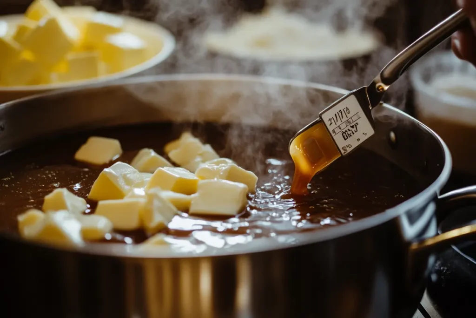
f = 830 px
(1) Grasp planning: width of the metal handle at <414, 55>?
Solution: Around 10 millimetres, I'd say.
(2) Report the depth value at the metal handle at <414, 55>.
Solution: About 492 millimetres.
